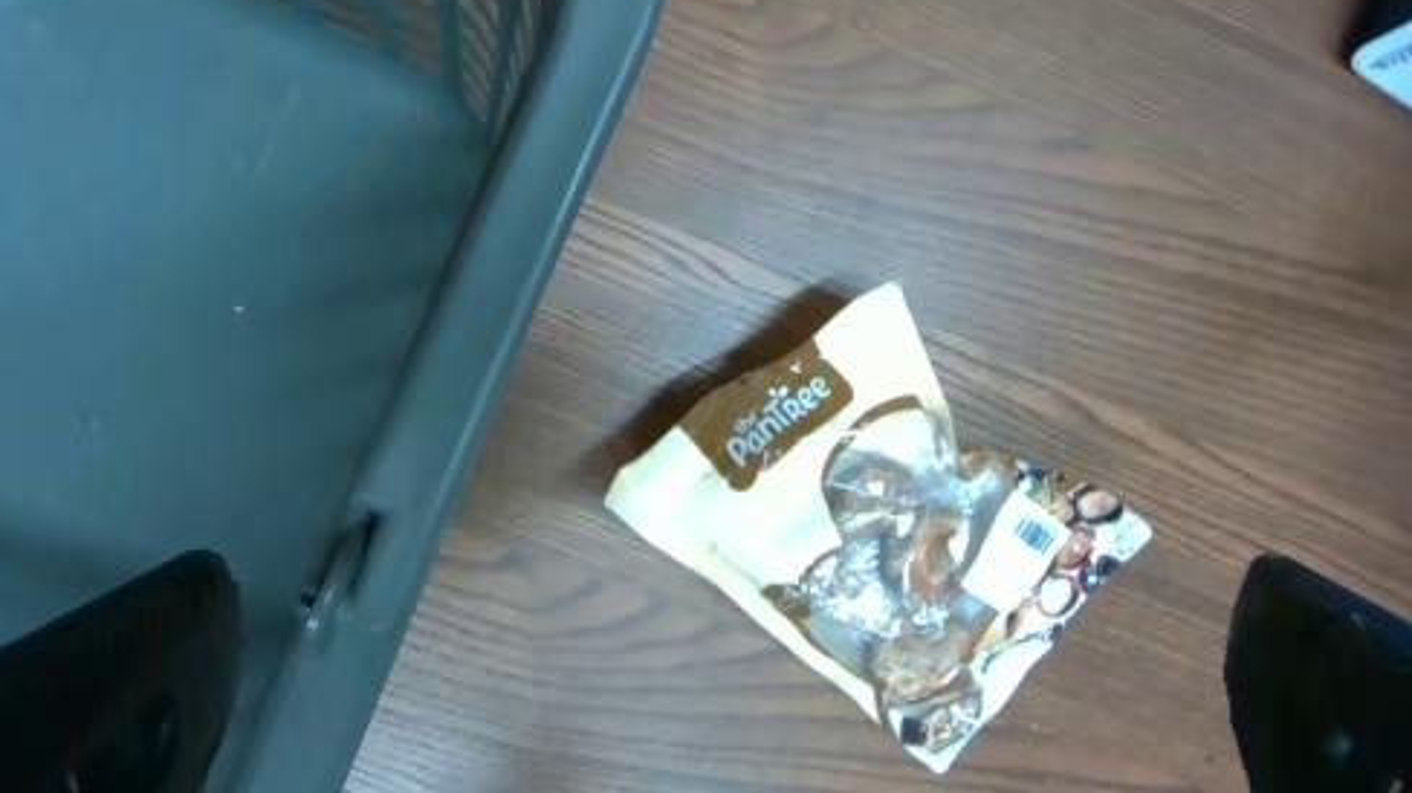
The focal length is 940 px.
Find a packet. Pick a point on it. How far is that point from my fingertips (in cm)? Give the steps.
Where the fingertips would meet: pixel (713, 608), depth ≈ 9.5 cm
Packet: pixel (907, 551), depth ≈ 41.5 cm
Forward = object depth − fingertip depth = 41.5 − 9.5 = 32.0 cm
Right of the fingertips ≈ 8.2 cm
Down from the fingertips ≈ 8.8 cm
Distance = √(forward² + right² + down²) = √(32.0² + 8.2² + 8.8²) = 34.2 cm
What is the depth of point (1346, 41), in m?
0.505
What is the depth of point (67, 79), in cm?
38.8
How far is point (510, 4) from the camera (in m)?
0.235
